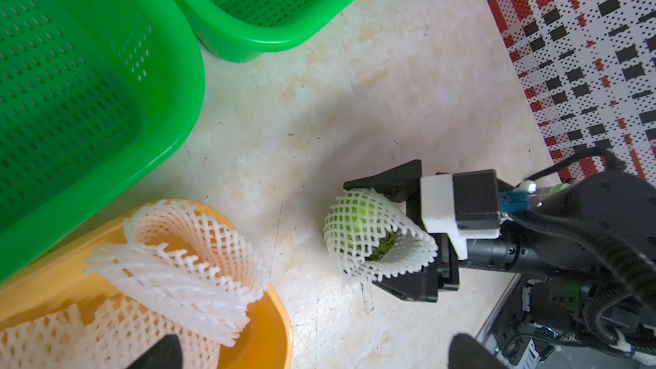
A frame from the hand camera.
With the gripper as reference, the yellow tray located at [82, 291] sits to the left.
